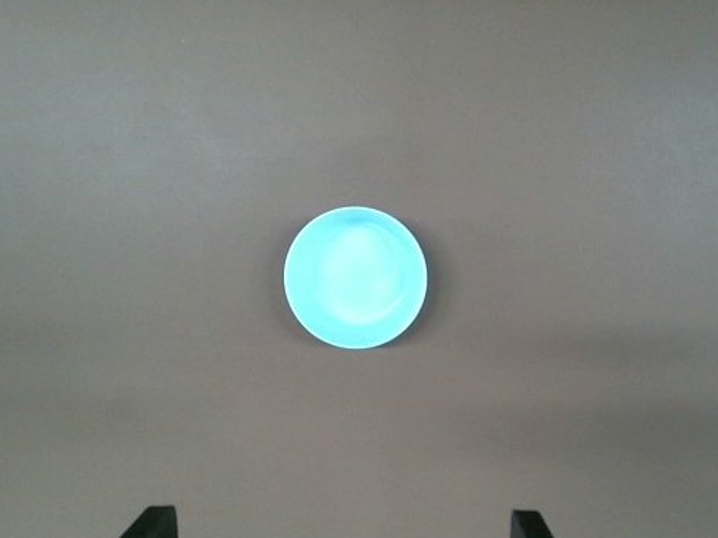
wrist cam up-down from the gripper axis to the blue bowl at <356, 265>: Up 6.4 centimeters.
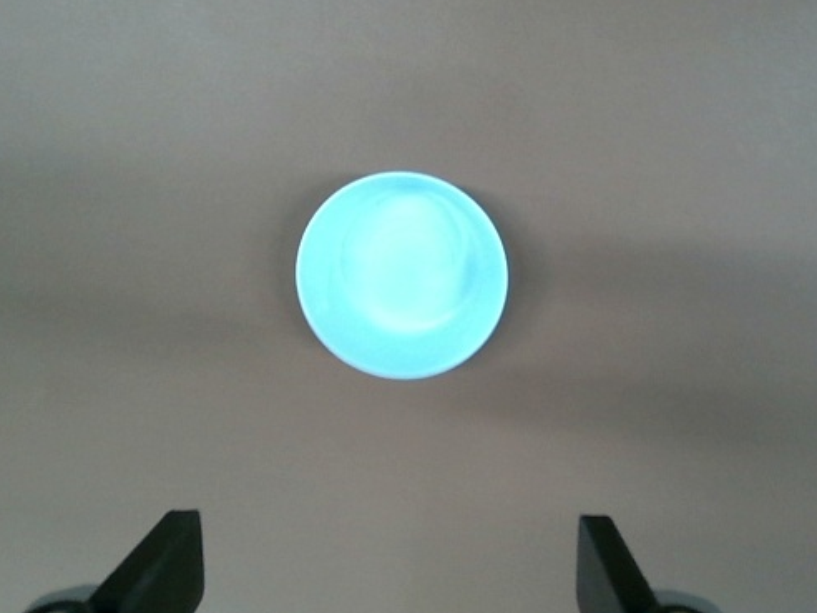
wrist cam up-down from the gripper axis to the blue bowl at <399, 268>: Up 4.9 centimeters.
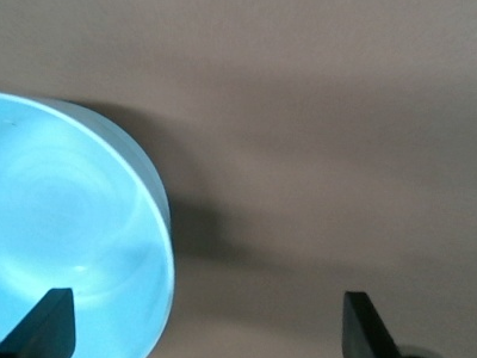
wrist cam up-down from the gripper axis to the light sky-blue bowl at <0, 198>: Up 2.9 centimeters.
